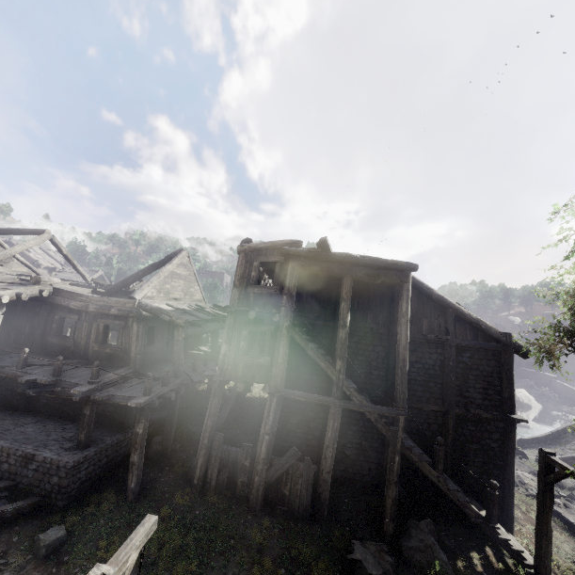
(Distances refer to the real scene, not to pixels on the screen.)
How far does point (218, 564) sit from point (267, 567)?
144 centimetres

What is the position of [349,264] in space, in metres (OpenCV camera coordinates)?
(2.44, -0.87, 11.92)

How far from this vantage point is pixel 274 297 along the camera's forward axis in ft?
40.1

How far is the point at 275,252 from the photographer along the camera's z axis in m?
12.4

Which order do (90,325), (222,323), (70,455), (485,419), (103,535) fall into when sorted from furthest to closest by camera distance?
1. (222,323)
2. (90,325)
3. (485,419)
4. (70,455)
5. (103,535)

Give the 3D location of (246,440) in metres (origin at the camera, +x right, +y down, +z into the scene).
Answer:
(-1.97, 7.29, 14.18)

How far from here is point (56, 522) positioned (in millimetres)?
9194

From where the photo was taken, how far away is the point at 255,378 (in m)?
11.7

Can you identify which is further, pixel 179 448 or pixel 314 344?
pixel 179 448

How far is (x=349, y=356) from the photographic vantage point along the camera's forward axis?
44.5ft

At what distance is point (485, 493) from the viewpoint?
12399 mm

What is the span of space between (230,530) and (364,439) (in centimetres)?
626

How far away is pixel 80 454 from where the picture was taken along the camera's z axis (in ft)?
33.8

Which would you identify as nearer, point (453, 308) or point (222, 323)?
point (453, 308)

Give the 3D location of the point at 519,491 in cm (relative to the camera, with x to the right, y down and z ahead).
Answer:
(1282, 1130, 1667)

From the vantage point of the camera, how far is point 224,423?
15.7 m

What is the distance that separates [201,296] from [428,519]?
17.0 metres

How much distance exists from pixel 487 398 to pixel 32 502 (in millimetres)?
17150

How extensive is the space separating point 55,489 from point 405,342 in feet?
42.4

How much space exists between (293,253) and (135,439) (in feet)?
28.9

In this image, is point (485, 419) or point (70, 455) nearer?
point (70, 455)

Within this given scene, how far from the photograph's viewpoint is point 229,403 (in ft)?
44.2

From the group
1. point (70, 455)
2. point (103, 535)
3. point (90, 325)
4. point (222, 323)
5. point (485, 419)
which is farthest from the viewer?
point (222, 323)
